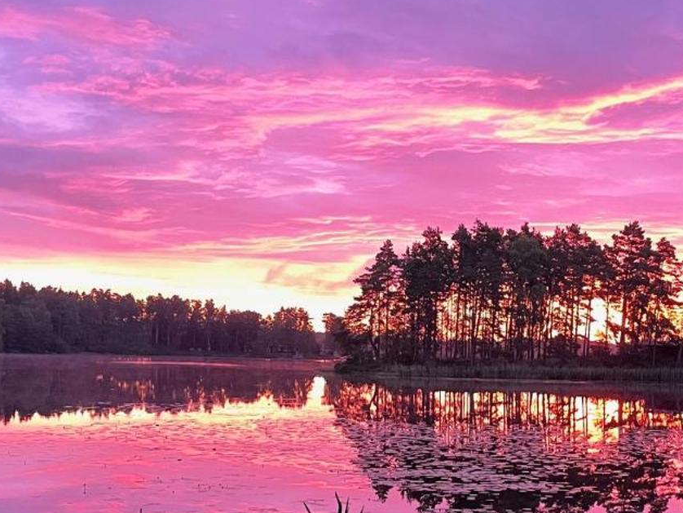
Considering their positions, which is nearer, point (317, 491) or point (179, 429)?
point (317, 491)

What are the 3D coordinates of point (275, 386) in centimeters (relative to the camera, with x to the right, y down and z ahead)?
(-389, 804, 5677)

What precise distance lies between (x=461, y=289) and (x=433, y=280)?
14.7 ft

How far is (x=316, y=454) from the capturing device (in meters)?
20.0

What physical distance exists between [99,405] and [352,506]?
79.3 feet

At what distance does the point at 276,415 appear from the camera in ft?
105

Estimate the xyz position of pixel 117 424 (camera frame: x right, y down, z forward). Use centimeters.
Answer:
(-648, 505, 2792)

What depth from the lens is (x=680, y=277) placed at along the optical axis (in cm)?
7473

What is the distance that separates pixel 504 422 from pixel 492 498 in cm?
1548

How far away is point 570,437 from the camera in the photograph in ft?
81.2

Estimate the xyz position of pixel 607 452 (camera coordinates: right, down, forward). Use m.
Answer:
(6.46, 4.72, 21.15)

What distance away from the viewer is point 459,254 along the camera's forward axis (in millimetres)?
77055

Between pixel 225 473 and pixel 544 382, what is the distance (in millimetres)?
49149

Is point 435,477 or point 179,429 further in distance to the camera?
point 179,429

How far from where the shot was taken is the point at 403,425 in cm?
2748

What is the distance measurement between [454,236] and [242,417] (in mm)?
49745

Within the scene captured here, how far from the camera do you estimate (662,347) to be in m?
70.3

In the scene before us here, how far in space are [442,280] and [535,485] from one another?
200 feet

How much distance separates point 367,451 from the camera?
20604mm

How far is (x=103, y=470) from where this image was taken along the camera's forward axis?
17897 millimetres
